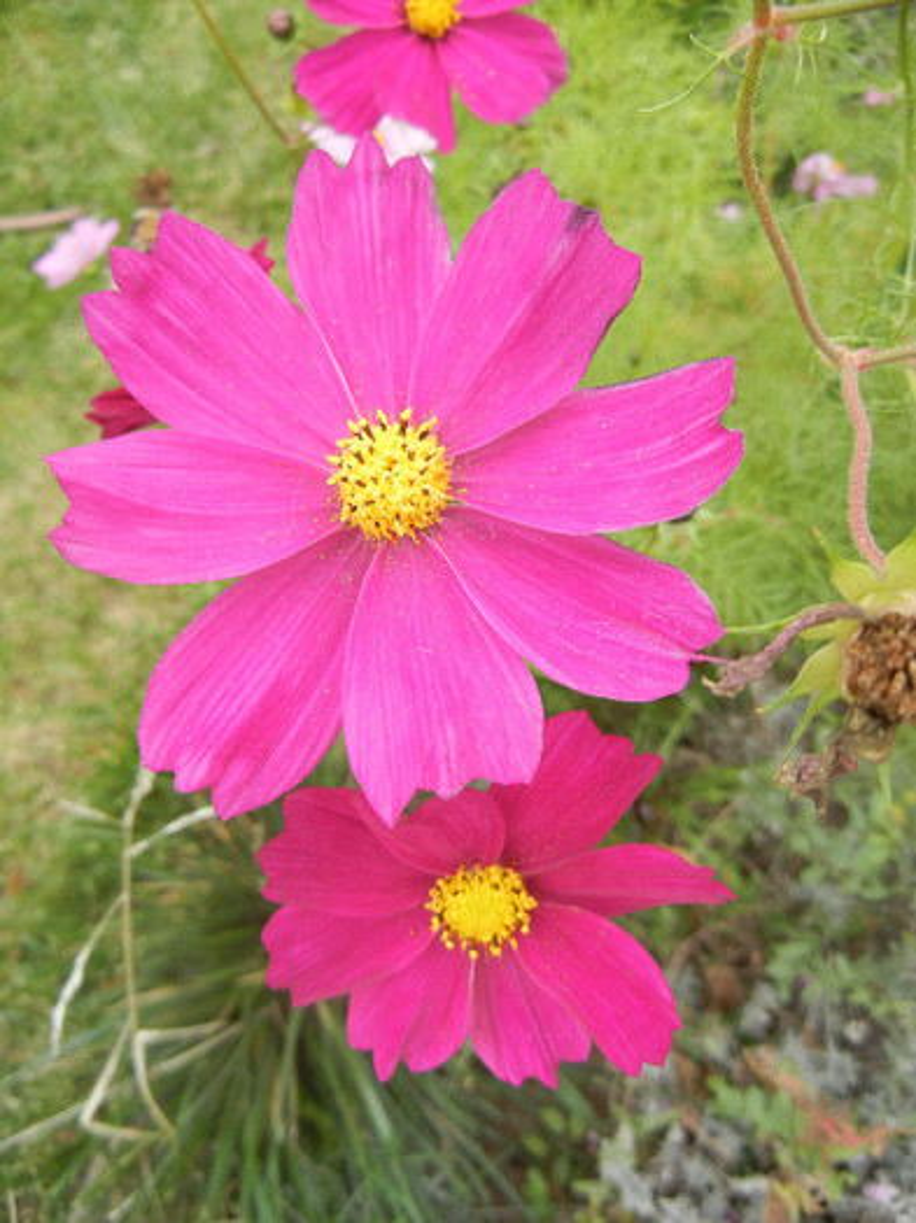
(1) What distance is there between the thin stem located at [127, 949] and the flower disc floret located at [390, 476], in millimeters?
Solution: 109 millimeters.
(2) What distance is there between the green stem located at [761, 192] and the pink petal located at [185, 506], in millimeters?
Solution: 70 millimeters.
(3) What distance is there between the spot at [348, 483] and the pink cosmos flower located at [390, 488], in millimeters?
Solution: 6 millimeters.
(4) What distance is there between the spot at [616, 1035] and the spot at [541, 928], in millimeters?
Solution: 17 millimeters.
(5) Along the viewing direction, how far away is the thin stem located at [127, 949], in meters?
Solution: 0.262 meters.
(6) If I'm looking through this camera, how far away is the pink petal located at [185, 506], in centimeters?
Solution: 18.5 centimeters.
